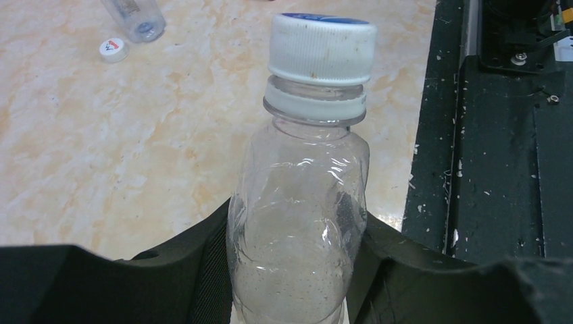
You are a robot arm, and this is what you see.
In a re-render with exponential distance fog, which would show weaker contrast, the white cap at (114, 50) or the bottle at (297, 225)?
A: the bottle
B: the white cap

B

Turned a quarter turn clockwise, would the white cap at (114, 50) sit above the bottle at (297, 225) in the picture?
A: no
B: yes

B

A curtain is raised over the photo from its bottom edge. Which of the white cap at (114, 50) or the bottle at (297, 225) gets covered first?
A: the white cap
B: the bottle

B

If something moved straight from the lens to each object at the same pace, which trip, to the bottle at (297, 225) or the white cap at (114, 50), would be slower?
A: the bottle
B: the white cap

B

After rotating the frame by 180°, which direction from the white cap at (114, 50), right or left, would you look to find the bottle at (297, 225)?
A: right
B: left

B

